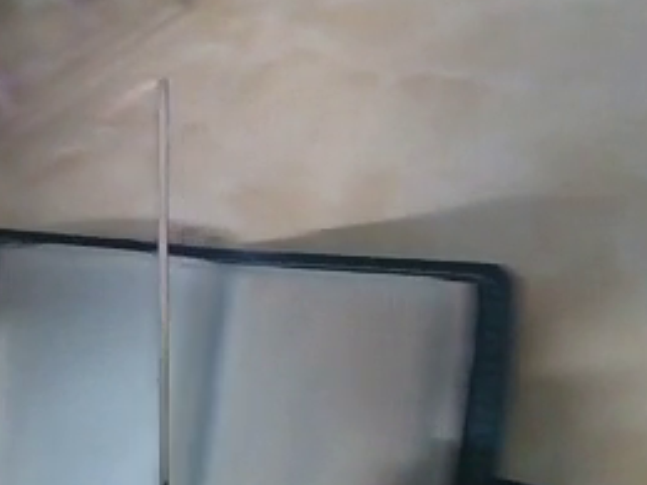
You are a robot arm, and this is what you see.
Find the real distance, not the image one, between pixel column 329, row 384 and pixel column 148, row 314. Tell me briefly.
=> About 5.2 cm apart.
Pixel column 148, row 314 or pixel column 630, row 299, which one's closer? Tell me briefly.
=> pixel column 630, row 299
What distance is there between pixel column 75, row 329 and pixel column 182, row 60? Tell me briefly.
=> Looks like 7.8 cm.
